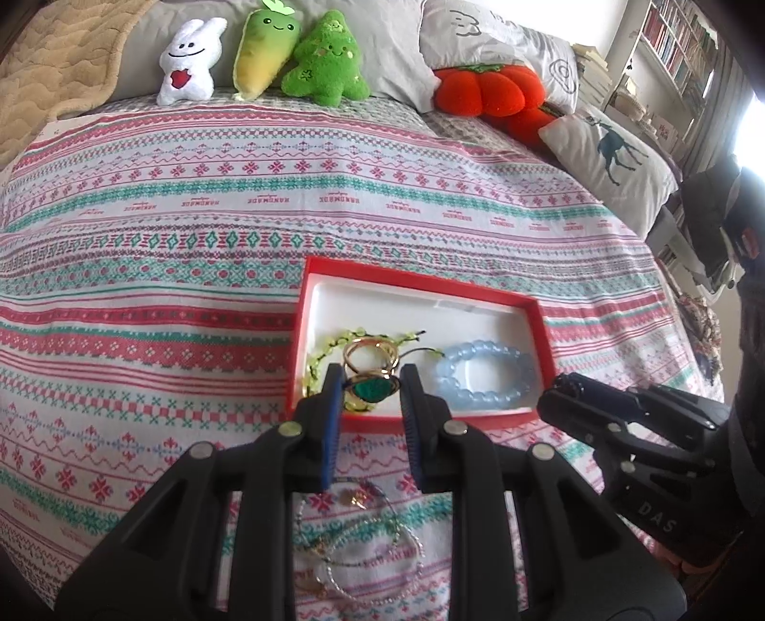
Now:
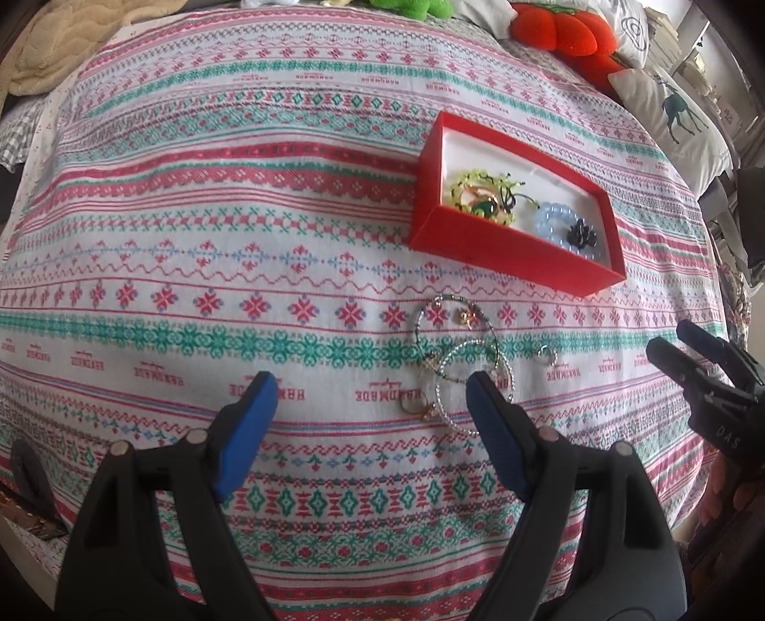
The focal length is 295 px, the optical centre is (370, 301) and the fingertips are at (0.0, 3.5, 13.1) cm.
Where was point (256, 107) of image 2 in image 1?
[130, 258]
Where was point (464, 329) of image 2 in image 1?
[355, 510]
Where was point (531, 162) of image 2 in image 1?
[434, 293]
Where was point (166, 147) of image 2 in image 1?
[59, 298]
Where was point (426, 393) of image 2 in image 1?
[318, 573]
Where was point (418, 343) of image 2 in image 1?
[302, 531]
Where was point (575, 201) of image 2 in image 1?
[496, 322]
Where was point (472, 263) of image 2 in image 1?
[364, 432]
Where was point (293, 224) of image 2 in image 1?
[162, 412]
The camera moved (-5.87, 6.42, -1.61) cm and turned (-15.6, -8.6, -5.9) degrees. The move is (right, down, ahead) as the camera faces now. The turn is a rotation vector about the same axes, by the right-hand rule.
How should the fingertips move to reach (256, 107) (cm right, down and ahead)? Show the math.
Same point in image 1: (130, 258)
Lens distortion: too large to triangulate
Depth by eye ~ 19.7 cm
Right of the camera ~ -9.7 cm
Down from the camera ~ -16.5 cm
Offset = (right, down, depth) - fingertips = (-9.7, -16.5, 19.7) - (0.0, 3.5, 13.1) = (-9.7, -20.0, 6.6) cm
Would closing now pinch that exact spot? no
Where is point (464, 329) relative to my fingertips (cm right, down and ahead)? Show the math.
Same point in image 1: (355, 510)
Lens distortion: too large to triangulate
Depth by eye ~ 19.2 cm
Right of the camera ~ 6.3 cm
Down from the camera ~ 1.9 cm
Offset = (right, down, depth) - fingertips = (6.3, 1.9, 19.2) - (0.0, 3.5, 13.1) = (6.3, -1.6, 6.1) cm
Would closing now pinch that exact spot? no
